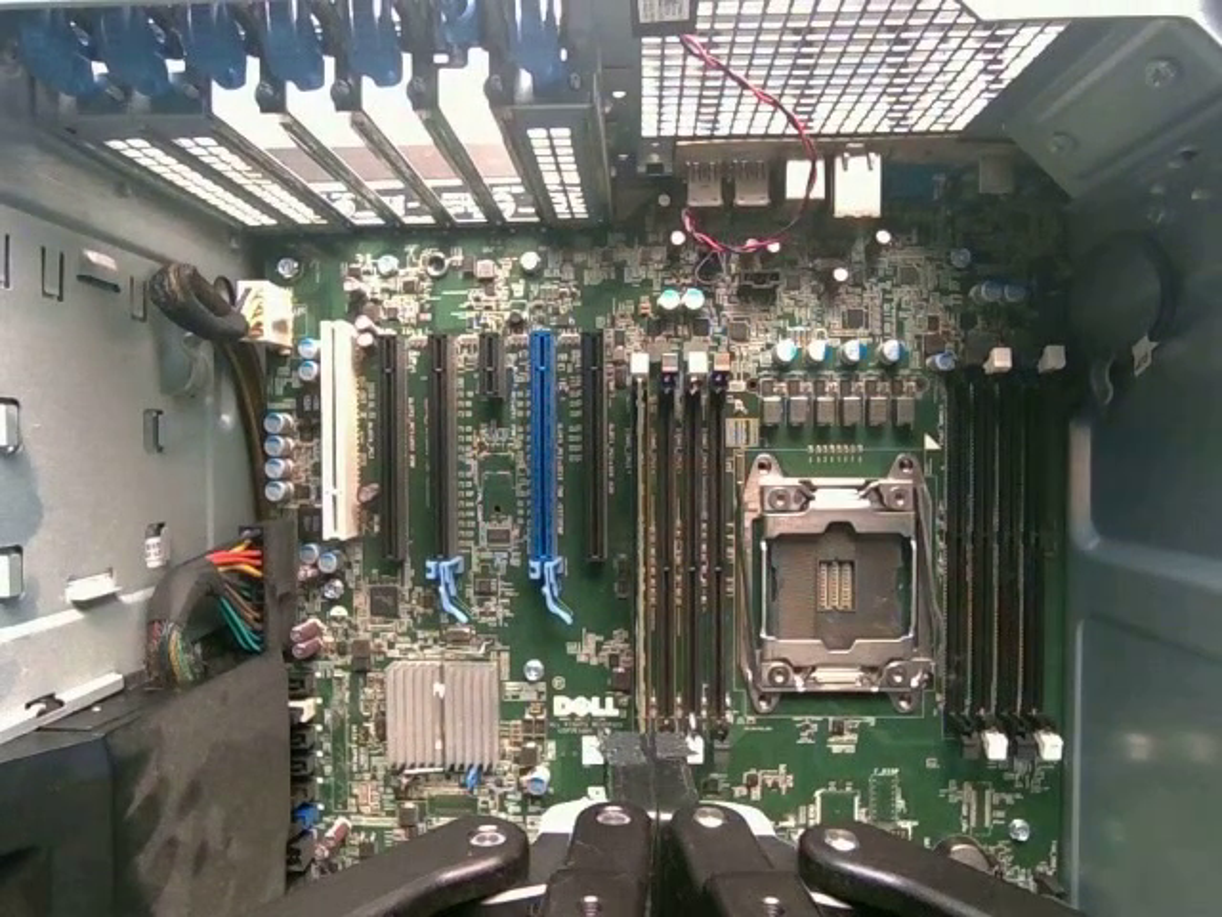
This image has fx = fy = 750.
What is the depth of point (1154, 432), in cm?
25.6
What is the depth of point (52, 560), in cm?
21.1
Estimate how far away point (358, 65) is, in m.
0.193
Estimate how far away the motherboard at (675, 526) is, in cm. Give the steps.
Actual span ≈ 31.2 cm
Edges: (298, 526), (1062, 526)
Apparent span = 1062 - 298 = 764 px
Distance = focal length × actual span / apparent span = 750 × 31.2 / 764 = 30.6 cm
